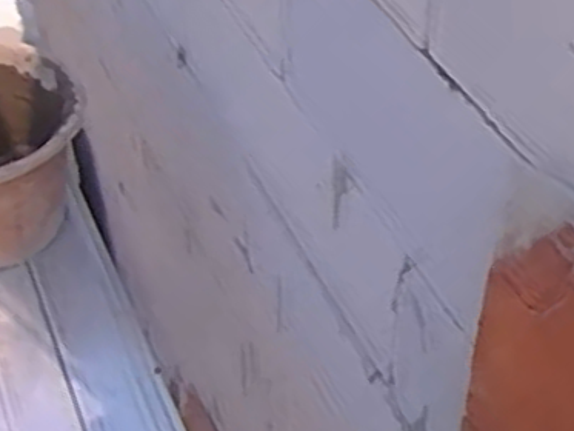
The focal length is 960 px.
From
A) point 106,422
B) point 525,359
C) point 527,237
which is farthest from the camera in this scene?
point 106,422

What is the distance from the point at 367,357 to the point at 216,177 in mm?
671

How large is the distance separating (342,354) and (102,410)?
0.953ft

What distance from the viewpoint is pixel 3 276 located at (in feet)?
3.950

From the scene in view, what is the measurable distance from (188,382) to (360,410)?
1068mm

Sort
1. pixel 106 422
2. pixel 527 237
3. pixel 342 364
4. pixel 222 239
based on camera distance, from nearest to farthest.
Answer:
pixel 527 237 → pixel 106 422 → pixel 342 364 → pixel 222 239

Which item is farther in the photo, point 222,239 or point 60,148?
point 222,239

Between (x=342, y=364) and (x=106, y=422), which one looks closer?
(x=106, y=422)

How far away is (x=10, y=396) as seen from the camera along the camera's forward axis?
1091mm

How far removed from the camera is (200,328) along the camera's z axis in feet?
7.020

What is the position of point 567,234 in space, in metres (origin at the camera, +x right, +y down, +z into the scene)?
(0.156, 0.011, 0.545)

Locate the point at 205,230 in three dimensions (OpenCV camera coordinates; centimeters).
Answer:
(-13.6, 2.4, 159.8)

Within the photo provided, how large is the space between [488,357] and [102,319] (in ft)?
2.092

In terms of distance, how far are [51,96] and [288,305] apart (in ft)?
1.361

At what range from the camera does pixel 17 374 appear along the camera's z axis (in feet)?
3.645

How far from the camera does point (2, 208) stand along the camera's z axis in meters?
1.130

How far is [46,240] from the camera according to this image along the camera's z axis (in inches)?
47.11

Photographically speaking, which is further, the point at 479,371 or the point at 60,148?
the point at 60,148

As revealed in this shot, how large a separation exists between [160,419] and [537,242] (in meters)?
0.622

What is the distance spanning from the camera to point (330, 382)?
120.5cm

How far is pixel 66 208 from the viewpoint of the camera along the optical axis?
46.81 inches

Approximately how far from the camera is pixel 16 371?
3.645 ft

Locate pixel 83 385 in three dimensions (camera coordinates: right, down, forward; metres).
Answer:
(-0.231, 0.193, 1.081)
